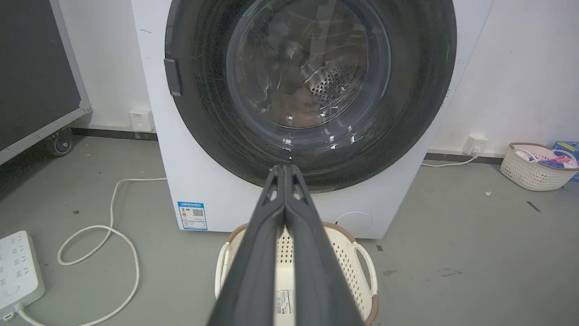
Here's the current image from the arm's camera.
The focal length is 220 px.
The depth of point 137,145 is 1.063m.
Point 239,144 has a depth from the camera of 0.462m.
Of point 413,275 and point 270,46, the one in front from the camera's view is point 270,46.
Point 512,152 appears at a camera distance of 1.069m.
